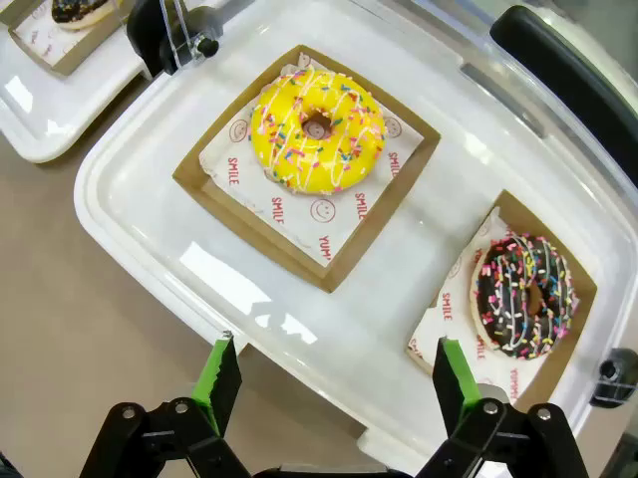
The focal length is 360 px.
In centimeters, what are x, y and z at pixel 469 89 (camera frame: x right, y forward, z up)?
(13.6, 28.8, 14.4)

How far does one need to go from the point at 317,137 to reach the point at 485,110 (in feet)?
0.548

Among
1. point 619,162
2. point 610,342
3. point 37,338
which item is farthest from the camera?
point 610,342

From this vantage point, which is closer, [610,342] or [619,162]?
[619,162]

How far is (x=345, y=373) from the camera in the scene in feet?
0.774

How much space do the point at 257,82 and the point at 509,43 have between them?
0.651 feet

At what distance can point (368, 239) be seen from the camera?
24.1 centimetres

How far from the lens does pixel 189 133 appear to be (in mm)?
250

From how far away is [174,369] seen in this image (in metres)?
0.233

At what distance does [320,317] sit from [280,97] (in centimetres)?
15.3

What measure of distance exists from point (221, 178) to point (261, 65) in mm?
106

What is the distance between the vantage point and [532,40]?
7.1 centimetres

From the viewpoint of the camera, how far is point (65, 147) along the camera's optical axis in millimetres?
226

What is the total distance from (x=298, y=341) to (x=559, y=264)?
204 millimetres

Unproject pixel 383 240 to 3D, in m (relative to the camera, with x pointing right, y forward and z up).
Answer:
(0.046, 0.257, 0.005)

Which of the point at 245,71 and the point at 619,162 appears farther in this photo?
the point at 245,71

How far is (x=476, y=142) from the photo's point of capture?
0.281m

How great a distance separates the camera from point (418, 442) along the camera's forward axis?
0.228 meters

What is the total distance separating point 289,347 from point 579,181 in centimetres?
30.9

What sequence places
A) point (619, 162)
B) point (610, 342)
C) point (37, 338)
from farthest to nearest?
1. point (610, 342)
2. point (37, 338)
3. point (619, 162)

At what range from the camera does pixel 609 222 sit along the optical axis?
0.940ft

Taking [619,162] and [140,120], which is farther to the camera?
[140,120]

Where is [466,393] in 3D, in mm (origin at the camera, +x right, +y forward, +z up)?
(45, 99, -45)
